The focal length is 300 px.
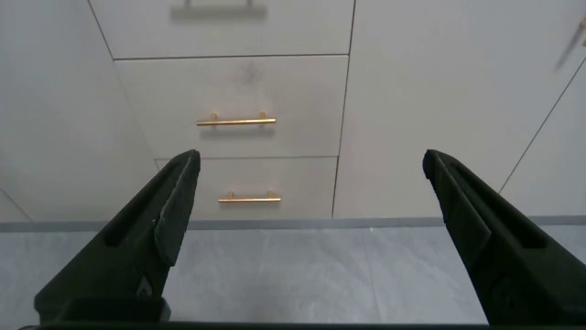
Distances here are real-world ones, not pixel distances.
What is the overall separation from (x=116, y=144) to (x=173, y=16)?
0.306 m

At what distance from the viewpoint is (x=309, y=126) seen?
59.3cm

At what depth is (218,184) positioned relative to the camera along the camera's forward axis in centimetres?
70.0

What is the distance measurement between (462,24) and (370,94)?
175 mm

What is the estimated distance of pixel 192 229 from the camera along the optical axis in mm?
861

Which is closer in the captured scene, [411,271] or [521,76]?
[521,76]

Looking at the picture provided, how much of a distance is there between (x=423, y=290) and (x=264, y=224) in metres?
0.436

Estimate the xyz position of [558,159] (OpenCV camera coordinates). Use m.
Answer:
(0.593, -0.015, 0.658)

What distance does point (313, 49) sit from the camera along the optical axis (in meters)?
0.488

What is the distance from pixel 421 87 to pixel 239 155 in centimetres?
37.9

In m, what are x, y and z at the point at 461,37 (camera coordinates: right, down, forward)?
(0.271, -0.205, 0.475)

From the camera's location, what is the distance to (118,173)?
2.209 feet

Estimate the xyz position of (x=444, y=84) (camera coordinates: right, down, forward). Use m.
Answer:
(0.273, -0.144, 0.532)

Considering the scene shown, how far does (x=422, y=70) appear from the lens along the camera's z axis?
512mm

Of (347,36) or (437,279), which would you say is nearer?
(347,36)

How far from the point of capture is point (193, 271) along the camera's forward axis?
765 millimetres

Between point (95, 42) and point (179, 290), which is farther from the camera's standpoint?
point (179, 290)

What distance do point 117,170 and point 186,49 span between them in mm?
350

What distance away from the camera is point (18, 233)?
0.874 metres

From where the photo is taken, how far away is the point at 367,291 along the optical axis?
72.0cm

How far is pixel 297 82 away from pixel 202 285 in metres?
0.541
